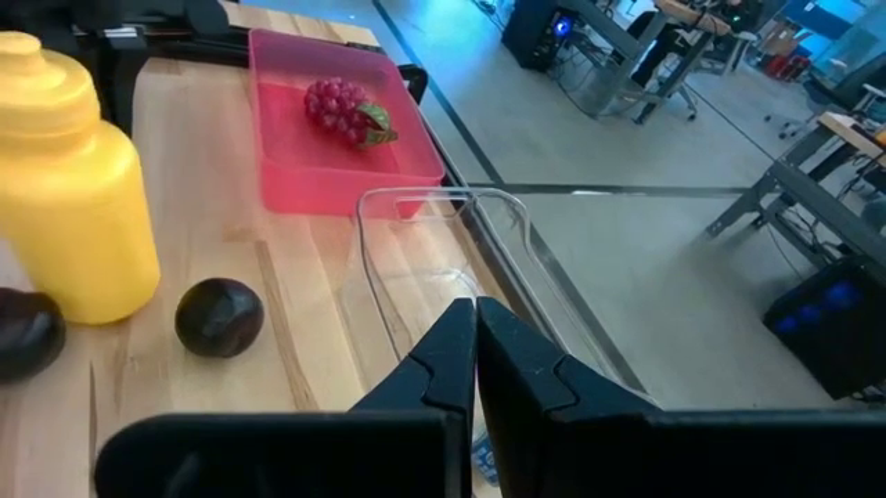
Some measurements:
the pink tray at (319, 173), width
19.3 centimeters
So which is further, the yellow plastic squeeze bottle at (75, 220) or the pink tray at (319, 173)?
the pink tray
